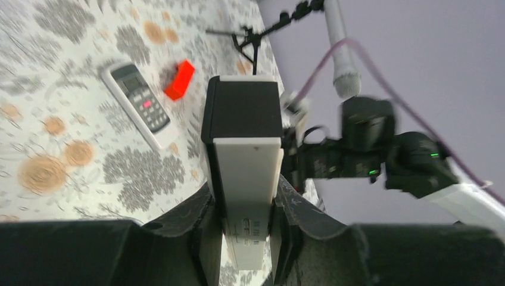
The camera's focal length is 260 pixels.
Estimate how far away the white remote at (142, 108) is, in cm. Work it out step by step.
Actual size: about 13.2 cm
Edges: (113, 64), (167, 145)
Apparent size = sqrt((167 - 113)^2 + (145 - 64)^2) = 97 px
Depth = focal length * actual size / apparent size = 260 * 13.2 / 97 = 35.4 cm
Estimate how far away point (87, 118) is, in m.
0.316
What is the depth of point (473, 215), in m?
0.367
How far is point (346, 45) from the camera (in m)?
0.477
